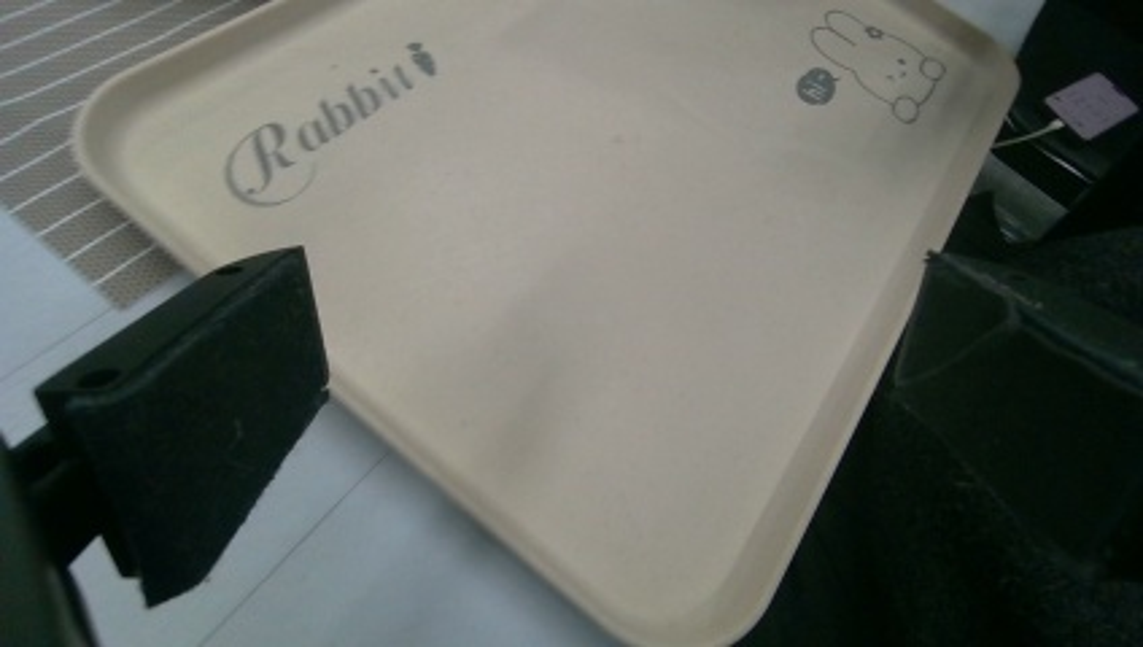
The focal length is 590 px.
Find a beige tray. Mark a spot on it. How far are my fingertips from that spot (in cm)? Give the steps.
Where the fingertips would meet: at (597, 298), depth ≈ 10.8 cm
Beige tray: at (615, 195), depth ≈ 23.2 cm
Forward = object depth − fingertip depth = 23.2 − 10.8 = 12.4 cm
Right of the fingertips ≈ 1.3 cm
Down from the fingertips ≈ -4.6 cm
Straight-line distance = √(forward² + right² + down²) = √(12.4² + 1.3² + (-4.6)²) = 13.3 cm
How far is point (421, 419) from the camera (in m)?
0.176
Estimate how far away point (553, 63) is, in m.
0.259
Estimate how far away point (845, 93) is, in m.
0.295
